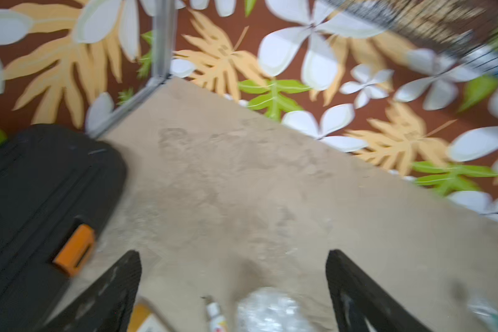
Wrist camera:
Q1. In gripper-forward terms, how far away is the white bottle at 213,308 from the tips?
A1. 8.0cm

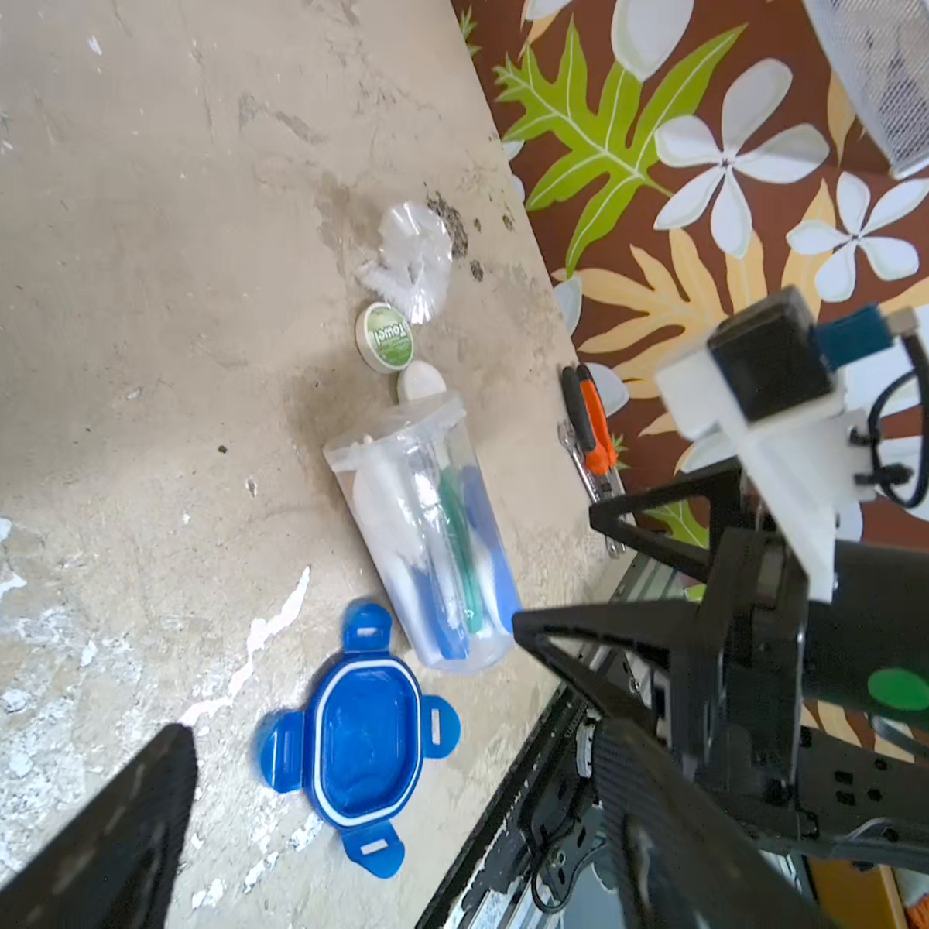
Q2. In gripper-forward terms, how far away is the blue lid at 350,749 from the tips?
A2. 12.5cm

